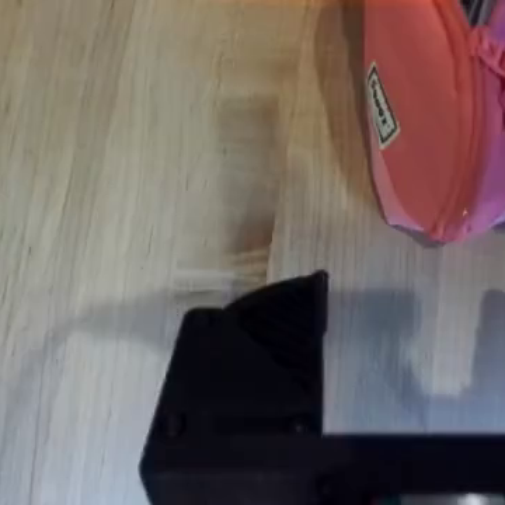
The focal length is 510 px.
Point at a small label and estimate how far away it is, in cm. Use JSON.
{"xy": [382, 112], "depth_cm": 24.7}
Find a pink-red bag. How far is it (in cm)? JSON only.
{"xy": [456, 72], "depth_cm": 19.9}
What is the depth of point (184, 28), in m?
0.280
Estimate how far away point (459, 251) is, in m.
0.277
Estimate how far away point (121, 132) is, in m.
0.267
